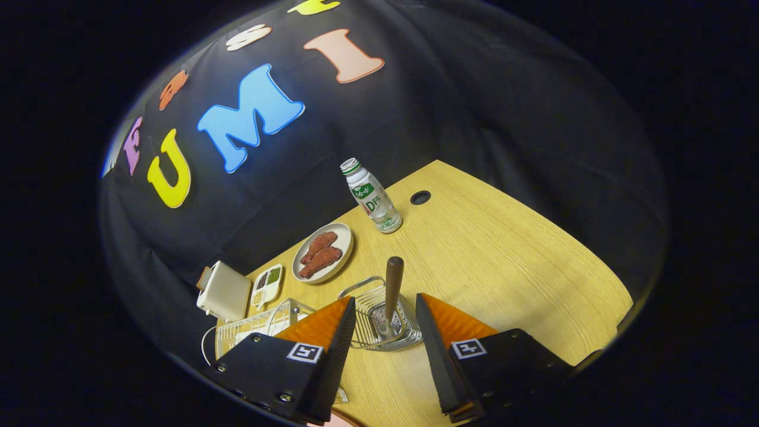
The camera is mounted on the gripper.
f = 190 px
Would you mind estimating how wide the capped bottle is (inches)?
2.3 inches
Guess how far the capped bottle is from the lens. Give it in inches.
14.6 inches
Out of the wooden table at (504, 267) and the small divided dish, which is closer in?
the wooden table
